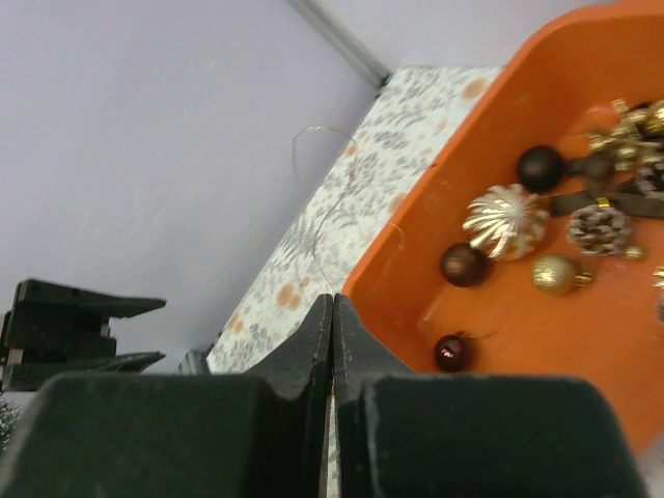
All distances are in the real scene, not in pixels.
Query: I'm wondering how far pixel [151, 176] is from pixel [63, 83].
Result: Straight line: 0.193 metres.
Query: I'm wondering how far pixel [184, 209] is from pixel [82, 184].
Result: Straight line: 0.175 metres.
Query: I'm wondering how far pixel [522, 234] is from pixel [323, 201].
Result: Straight line: 0.453 metres.
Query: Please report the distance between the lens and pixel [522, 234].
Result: Somewhere near 0.374 metres.
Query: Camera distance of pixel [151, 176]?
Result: Its depth is about 0.749 metres.
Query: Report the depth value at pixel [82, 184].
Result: Estimated at 0.704 metres.
